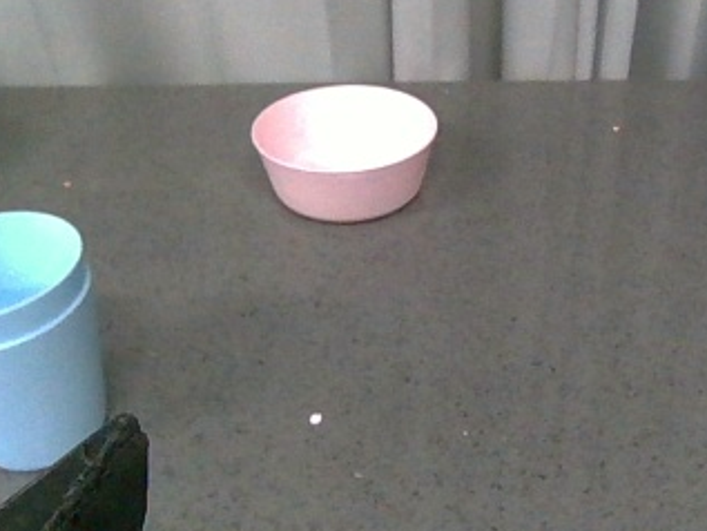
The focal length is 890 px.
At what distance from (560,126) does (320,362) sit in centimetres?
30.4

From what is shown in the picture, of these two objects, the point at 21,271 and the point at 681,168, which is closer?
the point at 21,271

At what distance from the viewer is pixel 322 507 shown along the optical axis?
14.94 inches

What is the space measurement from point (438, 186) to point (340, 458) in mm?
242

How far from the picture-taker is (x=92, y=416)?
41.9 cm

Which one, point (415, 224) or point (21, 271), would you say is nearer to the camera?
point (21, 271)

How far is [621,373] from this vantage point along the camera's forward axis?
431 mm

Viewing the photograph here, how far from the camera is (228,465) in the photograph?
40.2 cm

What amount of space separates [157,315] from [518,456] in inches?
8.39

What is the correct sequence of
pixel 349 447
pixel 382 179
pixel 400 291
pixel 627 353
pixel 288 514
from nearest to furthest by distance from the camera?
pixel 288 514, pixel 349 447, pixel 627 353, pixel 400 291, pixel 382 179

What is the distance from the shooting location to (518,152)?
62.2 centimetres

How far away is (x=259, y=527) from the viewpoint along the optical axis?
1.226 feet

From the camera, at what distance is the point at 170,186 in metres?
0.61

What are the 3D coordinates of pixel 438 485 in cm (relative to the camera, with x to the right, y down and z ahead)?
(3.7, 9.5, 38.4)

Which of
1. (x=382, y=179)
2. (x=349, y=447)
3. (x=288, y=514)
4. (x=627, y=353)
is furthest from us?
(x=382, y=179)

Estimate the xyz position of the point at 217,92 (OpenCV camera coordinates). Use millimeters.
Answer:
(-109, -140, 728)

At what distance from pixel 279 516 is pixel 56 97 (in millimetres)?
481

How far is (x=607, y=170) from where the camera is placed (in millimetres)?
595

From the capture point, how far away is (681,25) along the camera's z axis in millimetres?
690

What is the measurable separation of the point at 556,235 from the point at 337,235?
0.438ft

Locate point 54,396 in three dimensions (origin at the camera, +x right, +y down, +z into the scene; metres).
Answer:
(-0.126, 0.055, 0.394)

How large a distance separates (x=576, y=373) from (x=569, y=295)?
0.06 meters
